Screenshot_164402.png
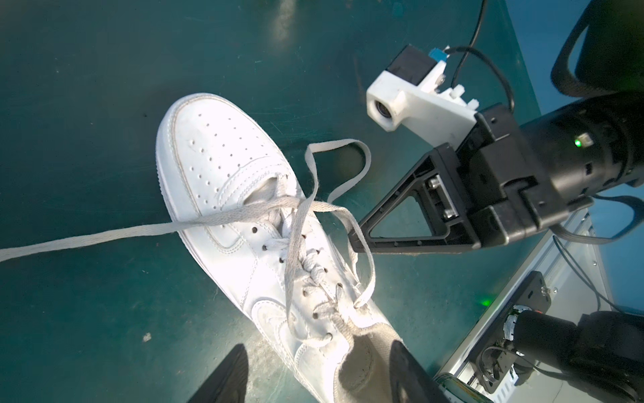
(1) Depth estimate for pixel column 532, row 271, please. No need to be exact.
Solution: 381 mm
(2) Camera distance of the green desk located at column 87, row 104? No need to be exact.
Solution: 165 mm
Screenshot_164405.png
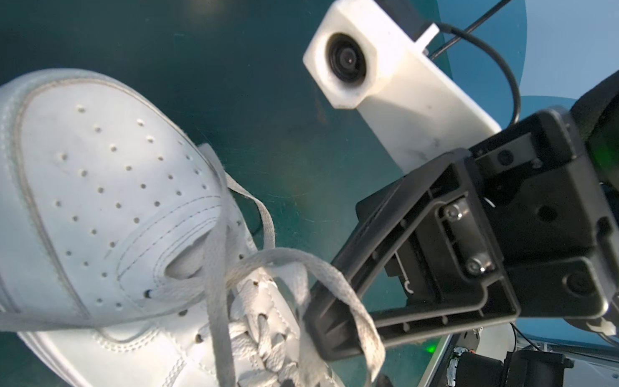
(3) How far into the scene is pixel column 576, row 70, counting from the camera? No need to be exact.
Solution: 404 mm
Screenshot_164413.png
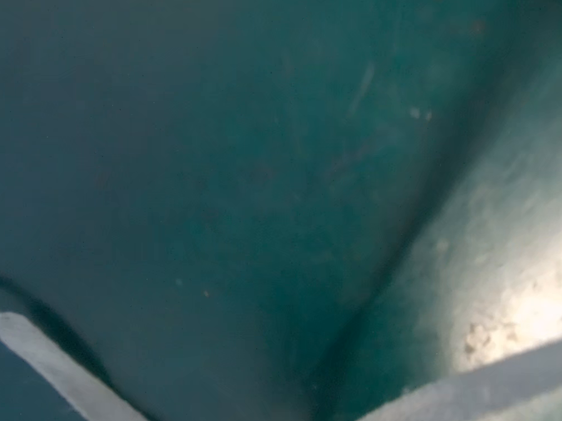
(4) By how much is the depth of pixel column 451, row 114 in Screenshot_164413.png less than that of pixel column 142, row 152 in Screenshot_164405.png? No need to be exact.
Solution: 47 mm
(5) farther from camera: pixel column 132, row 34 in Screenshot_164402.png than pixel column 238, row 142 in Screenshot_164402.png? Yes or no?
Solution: yes
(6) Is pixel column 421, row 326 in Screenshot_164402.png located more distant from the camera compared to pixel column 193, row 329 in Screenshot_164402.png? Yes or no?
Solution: yes
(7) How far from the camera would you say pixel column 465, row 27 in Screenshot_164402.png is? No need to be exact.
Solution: 320 mm
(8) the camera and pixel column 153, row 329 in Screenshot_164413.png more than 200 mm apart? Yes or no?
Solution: no
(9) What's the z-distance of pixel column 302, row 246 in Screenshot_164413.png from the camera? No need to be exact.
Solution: 86 mm
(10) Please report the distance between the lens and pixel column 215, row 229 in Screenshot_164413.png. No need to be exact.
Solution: 90 mm
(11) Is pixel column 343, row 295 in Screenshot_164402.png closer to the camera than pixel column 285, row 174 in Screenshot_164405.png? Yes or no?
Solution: yes
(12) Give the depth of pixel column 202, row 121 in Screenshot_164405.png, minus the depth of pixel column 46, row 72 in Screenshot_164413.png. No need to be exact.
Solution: 102 mm
